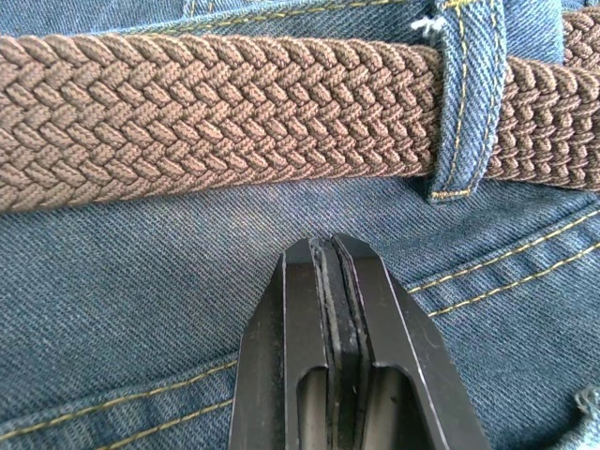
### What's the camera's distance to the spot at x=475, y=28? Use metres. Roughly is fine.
about 0.08m

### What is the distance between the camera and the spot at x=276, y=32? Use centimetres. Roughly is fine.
about 10cm

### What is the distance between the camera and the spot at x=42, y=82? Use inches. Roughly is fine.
about 3in

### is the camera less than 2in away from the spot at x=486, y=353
no

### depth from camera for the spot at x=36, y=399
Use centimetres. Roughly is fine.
about 8cm

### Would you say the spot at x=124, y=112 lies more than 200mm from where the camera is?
no

